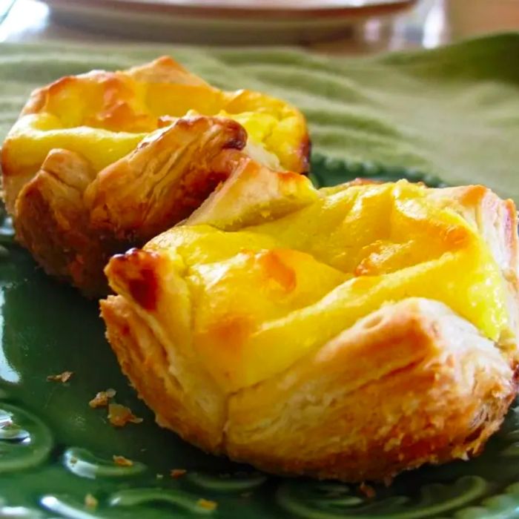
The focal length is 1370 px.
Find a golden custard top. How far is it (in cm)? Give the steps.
Location: (308, 274)
Endpoints: (130, 301), (486, 248)
Apparent size = √((486 - 130)² + (301 - 248)²) = 360 px
Actual size ≈ 6.5 cm
Depth = focal length × actual size / apparent size = 1370 × 6.5 / 360 = 24.7 cm
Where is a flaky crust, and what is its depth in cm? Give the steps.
Location: (339, 397)
Endpoints: (140, 394), (514, 394)
Apparent size = 514 - 140 = 374 px
Actual size ≈ 6.6 cm
Depth = focal length × actual size / apparent size = 1370 × 6.6 / 374 = 24.2 cm
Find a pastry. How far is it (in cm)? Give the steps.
Location: (326, 323)
Endpoints: (107, 323), (516, 323)
Apparent size = 516 - 107 = 409 px
Actual size ≈ 7.4 cm
Depth = focal length × actual size / apparent size = 1370 × 7.4 / 409 = 24.8 cm
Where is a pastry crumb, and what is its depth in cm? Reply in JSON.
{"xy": [121, 415], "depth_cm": 26.7}
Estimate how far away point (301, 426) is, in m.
0.243
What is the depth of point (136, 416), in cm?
26.7
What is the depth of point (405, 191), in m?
0.272
